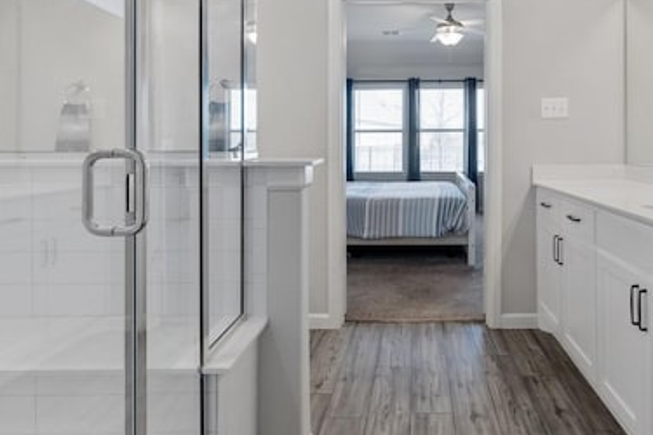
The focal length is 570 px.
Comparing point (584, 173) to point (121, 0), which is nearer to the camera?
point (121, 0)

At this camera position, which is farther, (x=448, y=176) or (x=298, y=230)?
(x=448, y=176)

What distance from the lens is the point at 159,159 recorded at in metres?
1.49

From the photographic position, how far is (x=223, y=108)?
1849mm

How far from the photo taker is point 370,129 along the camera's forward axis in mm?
8654

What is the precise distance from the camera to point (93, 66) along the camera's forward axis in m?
1.56

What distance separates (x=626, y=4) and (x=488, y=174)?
51.5 inches

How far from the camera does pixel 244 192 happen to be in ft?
6.22

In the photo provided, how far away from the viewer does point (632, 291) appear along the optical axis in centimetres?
185

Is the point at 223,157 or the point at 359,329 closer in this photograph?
the point at 223,157

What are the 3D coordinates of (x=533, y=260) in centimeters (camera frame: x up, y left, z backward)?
(-26, -124, -332)

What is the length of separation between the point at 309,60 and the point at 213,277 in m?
1.97

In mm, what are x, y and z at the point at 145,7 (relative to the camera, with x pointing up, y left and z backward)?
(480, 404, -1348)

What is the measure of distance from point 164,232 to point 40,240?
40cm

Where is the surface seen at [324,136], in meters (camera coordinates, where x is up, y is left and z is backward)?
(0.48, 0.00, -3.40)

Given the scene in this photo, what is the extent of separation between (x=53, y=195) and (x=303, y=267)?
74 cm

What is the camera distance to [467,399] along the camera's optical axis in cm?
244

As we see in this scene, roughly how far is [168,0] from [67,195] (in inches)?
22.7

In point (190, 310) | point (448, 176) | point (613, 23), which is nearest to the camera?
point (190, 310)

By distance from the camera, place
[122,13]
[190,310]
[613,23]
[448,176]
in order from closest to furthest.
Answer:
[122,13] < [190,310] < [613,23] < [448,176]

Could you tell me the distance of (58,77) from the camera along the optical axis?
1.68 m

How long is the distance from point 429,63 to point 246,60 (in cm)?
678

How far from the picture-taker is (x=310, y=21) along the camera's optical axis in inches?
132
